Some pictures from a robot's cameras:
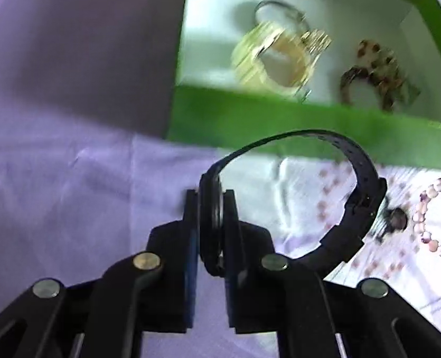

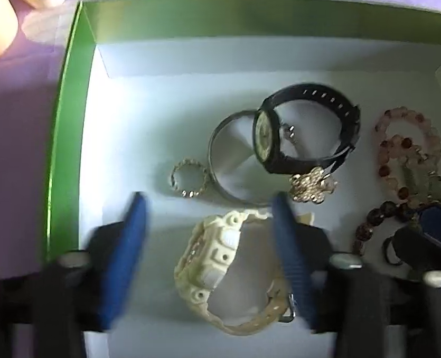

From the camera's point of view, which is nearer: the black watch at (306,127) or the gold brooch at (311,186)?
the gold brooch

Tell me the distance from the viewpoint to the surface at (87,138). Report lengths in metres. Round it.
0.16 m

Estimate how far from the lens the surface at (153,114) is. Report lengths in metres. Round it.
0.20 m

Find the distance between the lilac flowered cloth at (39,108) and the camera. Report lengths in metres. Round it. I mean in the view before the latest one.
0.20 m

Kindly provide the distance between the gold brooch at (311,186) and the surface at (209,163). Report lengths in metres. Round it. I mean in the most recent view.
0.06 m

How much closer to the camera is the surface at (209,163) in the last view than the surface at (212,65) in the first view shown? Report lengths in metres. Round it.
0.06 m

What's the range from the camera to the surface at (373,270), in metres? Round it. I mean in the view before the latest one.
0.22 m

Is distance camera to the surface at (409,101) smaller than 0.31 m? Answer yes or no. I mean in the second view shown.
yes

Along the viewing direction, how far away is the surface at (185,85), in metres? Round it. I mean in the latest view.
0.20 m

